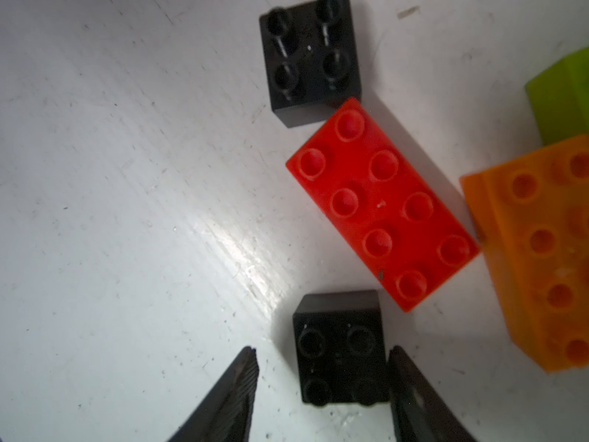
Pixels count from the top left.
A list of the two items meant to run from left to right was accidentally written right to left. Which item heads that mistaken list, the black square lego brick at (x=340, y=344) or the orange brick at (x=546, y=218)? the orange brick
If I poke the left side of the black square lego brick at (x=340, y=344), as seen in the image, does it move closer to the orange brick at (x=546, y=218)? yes
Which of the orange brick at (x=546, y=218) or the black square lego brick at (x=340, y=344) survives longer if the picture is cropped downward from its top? the black square lego brick
